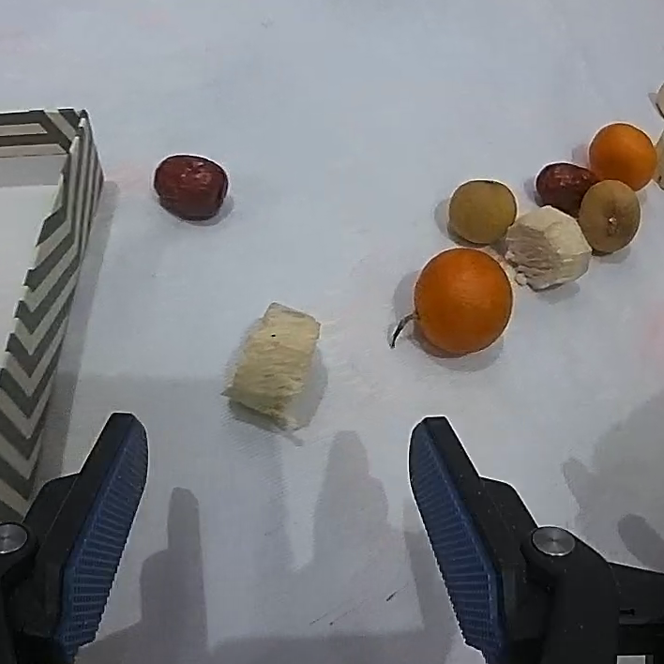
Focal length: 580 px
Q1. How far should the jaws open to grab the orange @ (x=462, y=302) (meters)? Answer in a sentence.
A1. To grasp the orange @ (x=462, y=302), the gripper must open about 0.031 m.

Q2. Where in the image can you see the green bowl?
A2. I'd need a view that shows the green bowl, and this one doesn't.

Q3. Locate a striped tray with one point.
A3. (x=59, y=244)

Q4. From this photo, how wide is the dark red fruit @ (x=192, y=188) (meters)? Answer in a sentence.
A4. The dark red fruit @ (x=192, y=188) has a width of 0.027 m.

